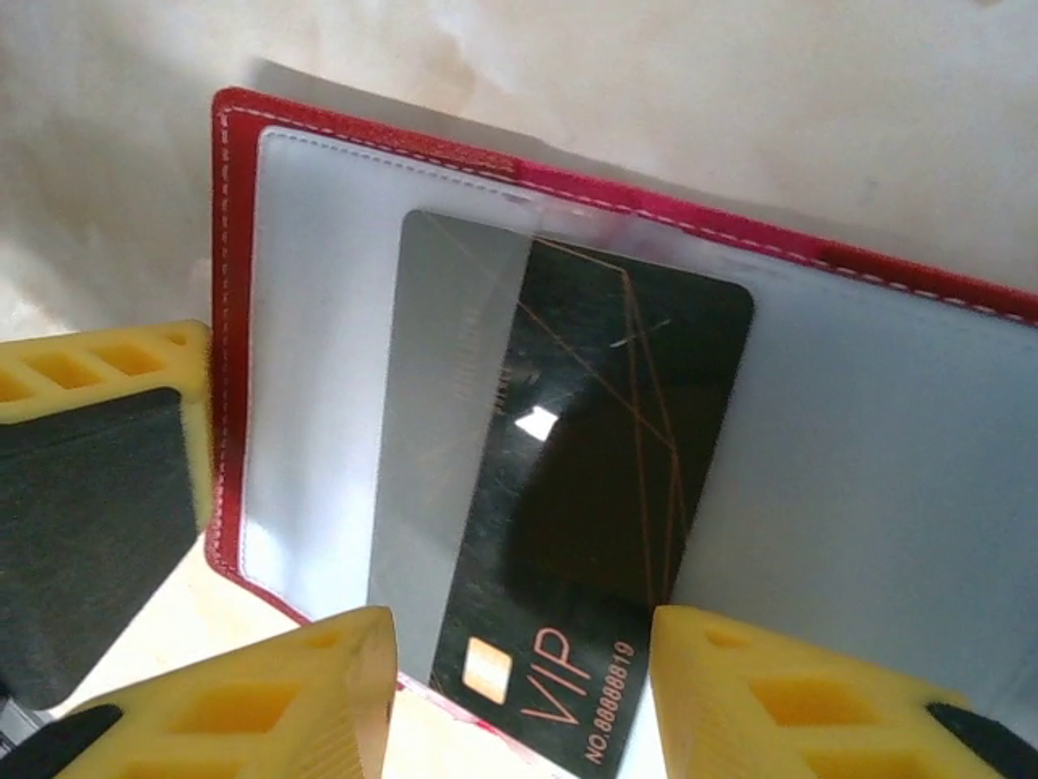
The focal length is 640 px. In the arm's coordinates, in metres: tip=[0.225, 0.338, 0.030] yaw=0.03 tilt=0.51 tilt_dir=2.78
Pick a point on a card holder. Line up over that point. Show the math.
Card holder: at (863, 526)
Going straight down, the gripper lands at: (554, 599)
Error right in the image ≈ 0.042 m
Error up in the image ≈ 0.020 m
Image right, in the arm's axes = (cos(yaw), sin(yaw)) = (cos(0.03), sin(0.03)) = (1.000, 0.030)
Image up, in the arm's axes = (-sin(yaw), cos(yaw)) = (-0.030, 1.000)
Move = error right × image right + error up × image up = 0.042 × (1.000, 0.030) + 0.020 × (-0.030, 1.000) = (0.041, 0.021) m
Target = tip + move = (0.225, 0.338) + (0.041, 0.021) = (0.266, 0.359) m
Distance to move = √(0.041² + 0.021²) = 0.046 m
Lined up before the move (within 0.02 m)? 0.046 ≥ 0.02, so no
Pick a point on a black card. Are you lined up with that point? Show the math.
Black card: at (625, 348)
Going straight down, the gripper lands at: (554, 599)
Error right in the image ≈ 0.009 m
Error up in the image ≈ 0.042 m
Image right, in the arm's axes = (cos(yaw), sin(yaw)) = (cos(0.03), sin(0.03)) = (1.000, 0.030)
Image up, in the arm's axes = (-sin(yaw), cos(yaw)) = (-0.030, 1.000)
Move = error right × image right + error up × image up = 0.009 × (1.000, 0.030) + 0.042 × (-0.030, 1.000) = (0.008, 0.042) m
Target = tip + move = (0.225, 0.338) + (0.008, 0.042) = (0.233, 0.380) m
Distance to move = √(0.008² + 0.042²) = 0.043 m
Lined up (within 0.02 m)? 0.043 ≥ 0.02, so no
